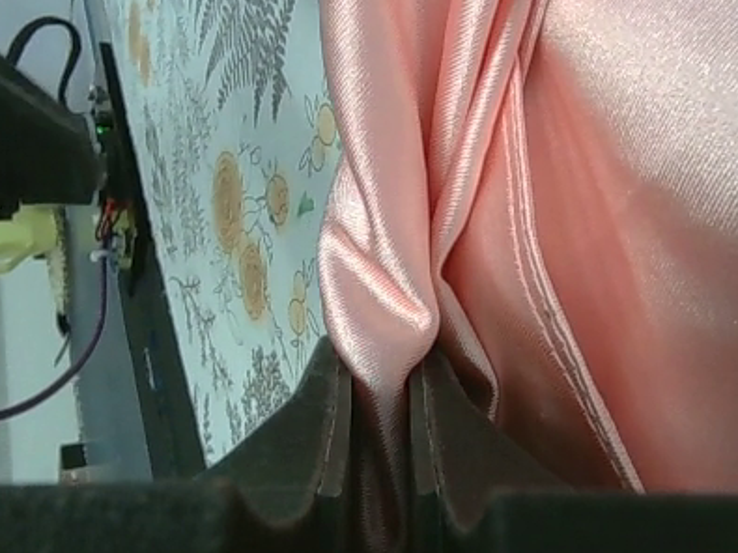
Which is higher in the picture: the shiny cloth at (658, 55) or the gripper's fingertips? The shiny cloth at (658, 55) is higher in the picture.
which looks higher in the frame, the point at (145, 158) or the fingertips The point at (145, 158) is higher in the frame.
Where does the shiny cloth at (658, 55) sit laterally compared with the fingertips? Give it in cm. Probably 4 cm right.
